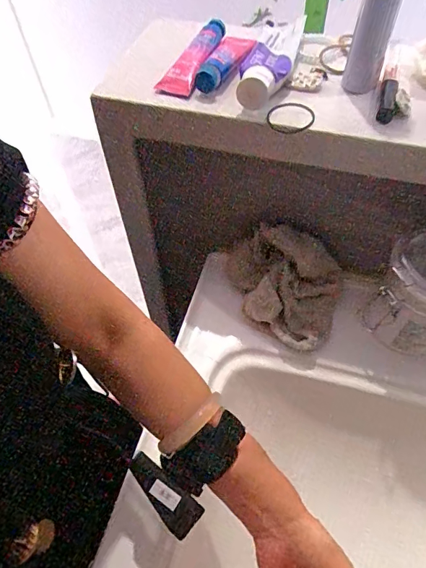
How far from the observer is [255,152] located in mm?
403

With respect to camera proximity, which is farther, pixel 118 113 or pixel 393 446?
pixel 393 446

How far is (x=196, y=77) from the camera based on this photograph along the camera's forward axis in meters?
0.405

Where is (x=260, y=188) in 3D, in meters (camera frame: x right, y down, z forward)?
(0.050, -0.101, 0.440)

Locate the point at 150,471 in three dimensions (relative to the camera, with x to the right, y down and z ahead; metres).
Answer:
(-0.050, 0.151, 0.332)

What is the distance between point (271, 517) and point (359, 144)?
0.321 m

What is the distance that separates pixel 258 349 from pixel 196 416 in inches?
7.34

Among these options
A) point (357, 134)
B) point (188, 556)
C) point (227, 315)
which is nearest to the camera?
point (357, 134)

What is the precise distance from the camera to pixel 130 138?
0.455 meters

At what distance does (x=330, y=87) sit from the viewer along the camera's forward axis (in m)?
0.415

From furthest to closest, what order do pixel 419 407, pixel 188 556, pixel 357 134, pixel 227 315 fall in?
pixel 227 315, pixel 419 407, pixel 188 556, pixel 357 134

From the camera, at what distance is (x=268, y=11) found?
140.7 cm

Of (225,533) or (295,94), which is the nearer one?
(295,94)

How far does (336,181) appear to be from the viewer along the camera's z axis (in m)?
0.408

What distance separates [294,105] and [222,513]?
422mm

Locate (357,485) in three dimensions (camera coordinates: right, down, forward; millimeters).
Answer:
(175, 244, 502)

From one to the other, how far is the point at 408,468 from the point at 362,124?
38.4 cm

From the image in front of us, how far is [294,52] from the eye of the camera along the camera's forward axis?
44.6 cm

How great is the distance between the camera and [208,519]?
0.430 m

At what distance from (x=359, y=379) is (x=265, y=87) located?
1.057 ft

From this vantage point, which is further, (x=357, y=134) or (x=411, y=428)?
(x=411, y=428)

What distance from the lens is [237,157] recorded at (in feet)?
1.360

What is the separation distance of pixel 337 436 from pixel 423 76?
1.309ft
